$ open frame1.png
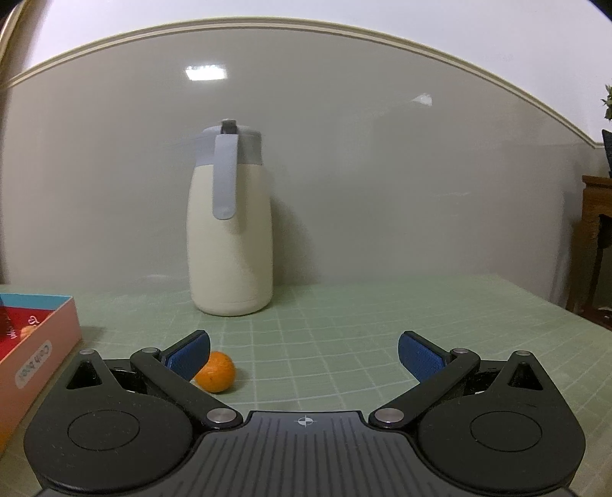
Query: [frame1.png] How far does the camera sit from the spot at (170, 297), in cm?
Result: 44.8
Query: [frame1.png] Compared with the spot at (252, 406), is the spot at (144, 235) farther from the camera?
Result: Yes.
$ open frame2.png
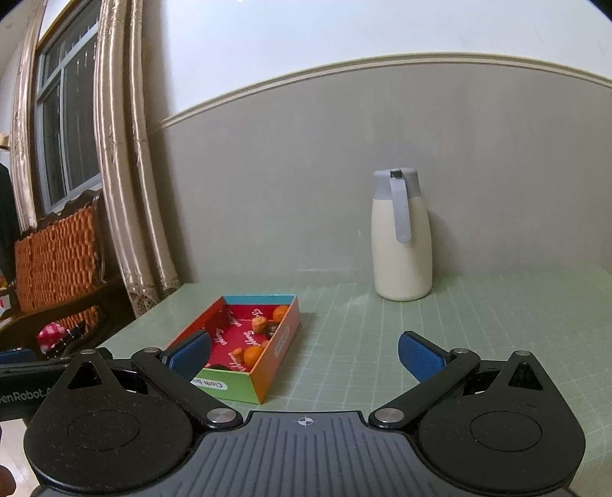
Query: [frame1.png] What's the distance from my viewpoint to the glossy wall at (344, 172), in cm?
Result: 52.2
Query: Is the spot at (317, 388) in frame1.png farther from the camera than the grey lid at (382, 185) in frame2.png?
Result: No.
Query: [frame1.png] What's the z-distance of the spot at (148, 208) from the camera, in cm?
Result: 47.5
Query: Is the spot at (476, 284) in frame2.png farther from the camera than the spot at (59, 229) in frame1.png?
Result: Yes.
